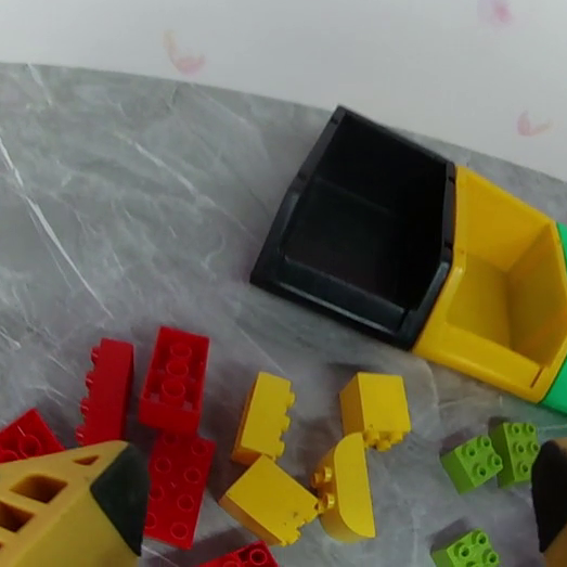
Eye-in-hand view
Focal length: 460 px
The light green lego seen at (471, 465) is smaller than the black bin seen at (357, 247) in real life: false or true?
true
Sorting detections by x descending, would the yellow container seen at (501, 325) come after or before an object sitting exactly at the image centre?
before
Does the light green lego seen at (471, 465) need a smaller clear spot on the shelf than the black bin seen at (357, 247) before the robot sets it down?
yes
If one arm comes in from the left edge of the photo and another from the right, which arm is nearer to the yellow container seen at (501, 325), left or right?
right
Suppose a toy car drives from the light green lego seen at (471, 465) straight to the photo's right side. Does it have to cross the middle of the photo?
no
